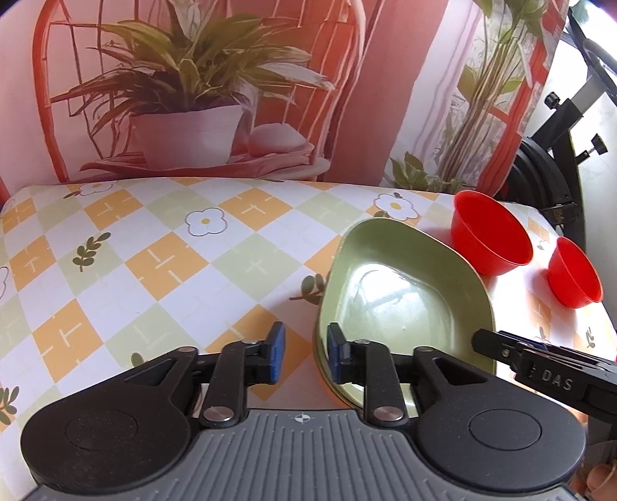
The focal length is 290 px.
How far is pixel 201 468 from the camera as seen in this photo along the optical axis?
0.136 feet

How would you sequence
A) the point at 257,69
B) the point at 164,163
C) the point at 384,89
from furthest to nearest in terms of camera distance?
the point at 384,89 → the point at 164,163 → the point at 257,69

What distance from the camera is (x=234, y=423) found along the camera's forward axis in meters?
0.06

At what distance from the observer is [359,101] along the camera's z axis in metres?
0.38

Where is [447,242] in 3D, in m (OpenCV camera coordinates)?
(0.176, -0.021, 0.318)

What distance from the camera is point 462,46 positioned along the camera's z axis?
0.32 meters

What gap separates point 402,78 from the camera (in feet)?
1.18

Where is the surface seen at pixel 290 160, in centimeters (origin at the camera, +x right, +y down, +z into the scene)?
(-1.9, -15.3, 42.4)

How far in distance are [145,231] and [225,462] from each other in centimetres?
26.1

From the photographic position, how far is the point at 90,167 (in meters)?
0.31

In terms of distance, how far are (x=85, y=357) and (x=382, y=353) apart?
210 millimetres

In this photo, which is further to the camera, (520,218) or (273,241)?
(520,218)

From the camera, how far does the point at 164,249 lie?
0.800 feet

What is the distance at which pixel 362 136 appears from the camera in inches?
17.15

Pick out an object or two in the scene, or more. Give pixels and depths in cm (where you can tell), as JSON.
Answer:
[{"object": "green deep plate", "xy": [401, 293], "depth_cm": 21.1}, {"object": "table", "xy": [173, 262], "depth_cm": 23.7}, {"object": "red chair", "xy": [45, 103]}]

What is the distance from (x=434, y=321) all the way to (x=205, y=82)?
344mm

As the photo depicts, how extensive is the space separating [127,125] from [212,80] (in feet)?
0.40
